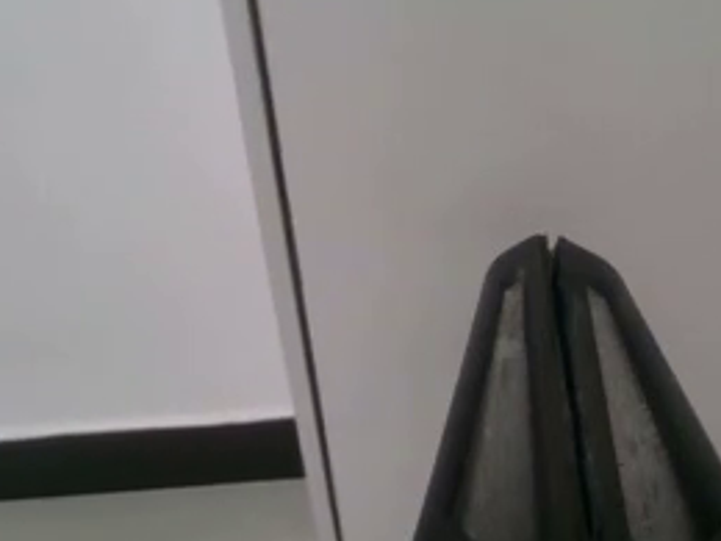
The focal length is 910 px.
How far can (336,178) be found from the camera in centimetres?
34.9

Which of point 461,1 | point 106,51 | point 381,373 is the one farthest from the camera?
point 106,51

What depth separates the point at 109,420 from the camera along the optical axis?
795 mm

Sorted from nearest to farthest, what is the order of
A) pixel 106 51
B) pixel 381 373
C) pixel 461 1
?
pixel 461 1
pixel 381 373
pixel 106 51

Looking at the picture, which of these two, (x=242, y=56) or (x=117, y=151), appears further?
(x=117, y=151)

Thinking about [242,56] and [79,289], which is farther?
[79,289]

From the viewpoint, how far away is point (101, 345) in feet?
2.46

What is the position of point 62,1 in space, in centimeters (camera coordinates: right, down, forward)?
(-18.2, -16.6, 60.0)

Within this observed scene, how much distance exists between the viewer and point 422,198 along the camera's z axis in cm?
35.7

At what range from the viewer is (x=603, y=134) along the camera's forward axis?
0.34 metres

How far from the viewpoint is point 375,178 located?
1.150ft

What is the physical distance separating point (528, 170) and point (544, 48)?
4.9 centimetres

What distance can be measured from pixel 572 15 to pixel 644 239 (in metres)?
0.10

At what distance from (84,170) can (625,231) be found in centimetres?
42.4

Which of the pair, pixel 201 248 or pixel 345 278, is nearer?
pixel 345 278

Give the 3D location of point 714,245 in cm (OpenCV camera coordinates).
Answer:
(15.1, -1.1, 37.7)

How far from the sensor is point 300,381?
405 mm

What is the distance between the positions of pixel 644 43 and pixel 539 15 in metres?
0.04

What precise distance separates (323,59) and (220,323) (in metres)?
0.44

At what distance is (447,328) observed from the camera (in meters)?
0.39

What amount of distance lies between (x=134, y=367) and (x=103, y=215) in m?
0.14

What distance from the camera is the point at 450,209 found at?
360 mm

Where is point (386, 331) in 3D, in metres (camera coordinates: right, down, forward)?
(0.012, 0.026, 0.393)
